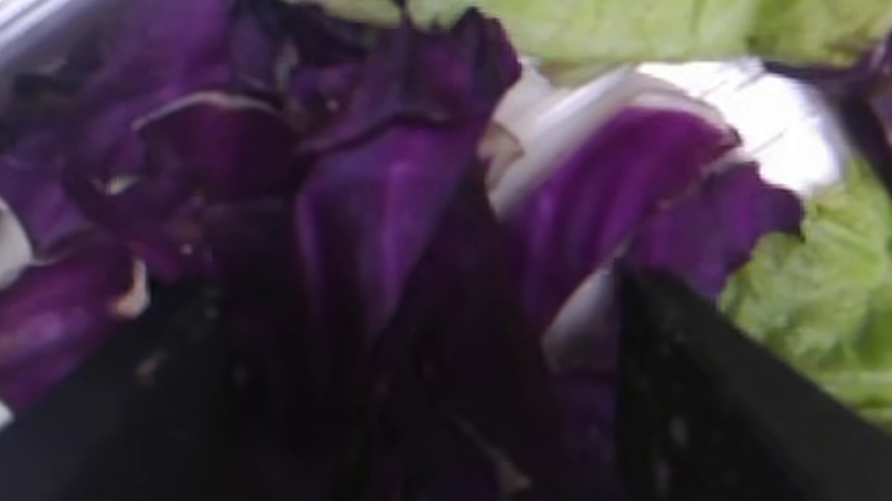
Query: The purple cabbage @ 379,162 closer than 5 centimetres to the fingertips? Write 1 for yes and 0 for no.
Result: 1
